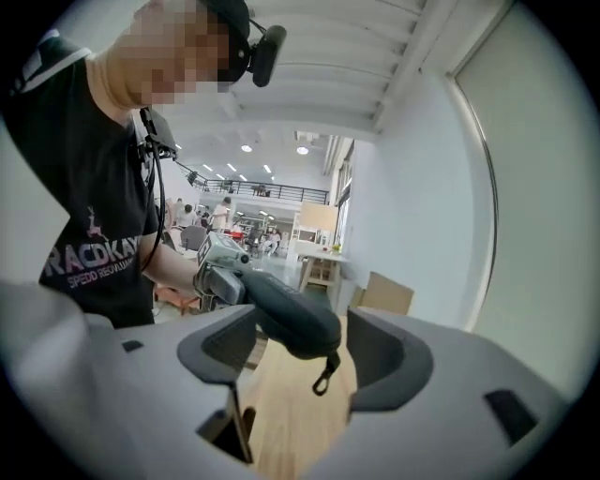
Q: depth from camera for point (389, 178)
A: 133.8 cm.
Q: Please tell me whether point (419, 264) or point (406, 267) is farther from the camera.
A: Point (406, 267).
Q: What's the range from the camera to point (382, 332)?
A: 6.2 cm.
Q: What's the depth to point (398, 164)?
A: 113.8 cm.
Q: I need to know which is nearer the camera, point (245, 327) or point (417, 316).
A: Point (245, 327).
